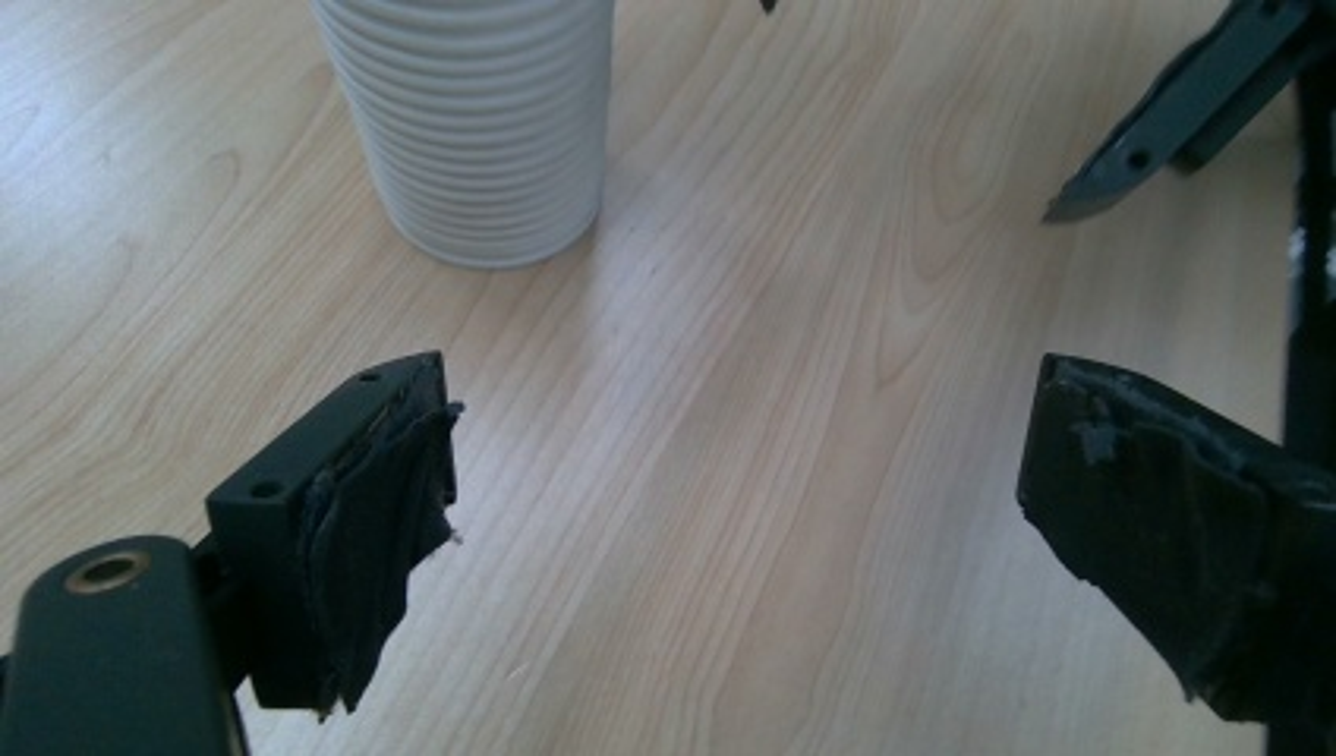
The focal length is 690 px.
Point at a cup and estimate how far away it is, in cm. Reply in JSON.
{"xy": [474, 77], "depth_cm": 15.1}
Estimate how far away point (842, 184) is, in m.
0.249
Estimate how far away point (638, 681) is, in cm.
16.9
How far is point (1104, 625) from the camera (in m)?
0.189
